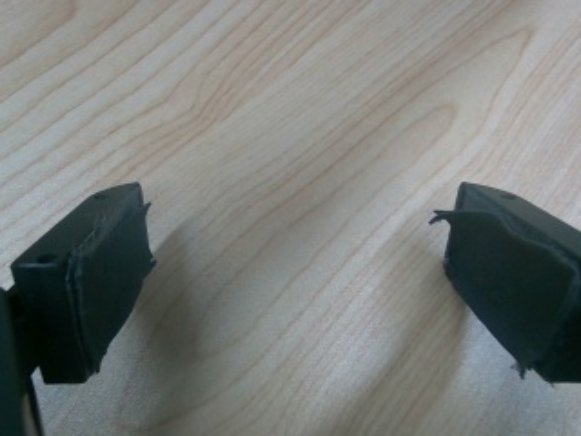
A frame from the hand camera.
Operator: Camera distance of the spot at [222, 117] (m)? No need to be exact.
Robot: 0.12
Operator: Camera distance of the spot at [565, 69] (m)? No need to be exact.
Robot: 0.14
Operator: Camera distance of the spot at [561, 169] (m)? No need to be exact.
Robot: 0.12
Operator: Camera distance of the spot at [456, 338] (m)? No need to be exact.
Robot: 0.10
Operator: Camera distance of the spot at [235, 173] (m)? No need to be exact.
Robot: 0.11
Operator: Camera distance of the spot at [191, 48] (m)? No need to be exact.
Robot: 0.13
